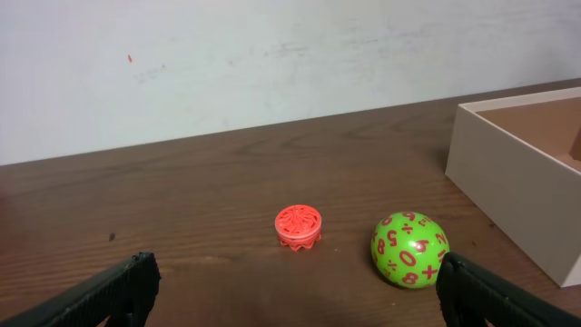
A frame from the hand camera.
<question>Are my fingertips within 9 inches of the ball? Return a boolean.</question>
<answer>true</answer>
